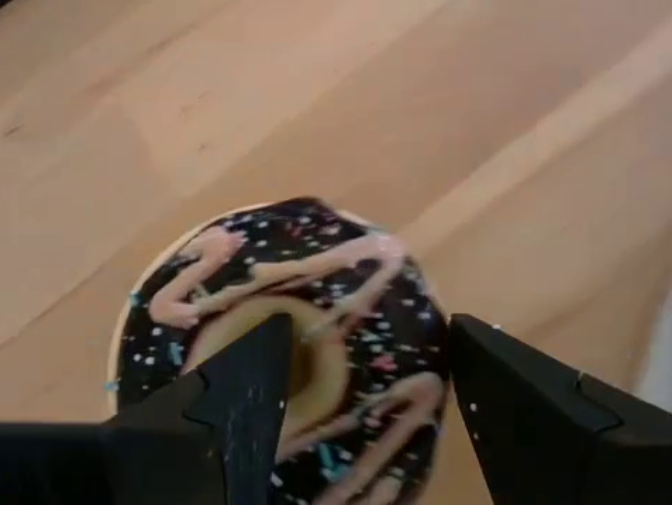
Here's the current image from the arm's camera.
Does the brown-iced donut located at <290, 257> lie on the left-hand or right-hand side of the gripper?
left

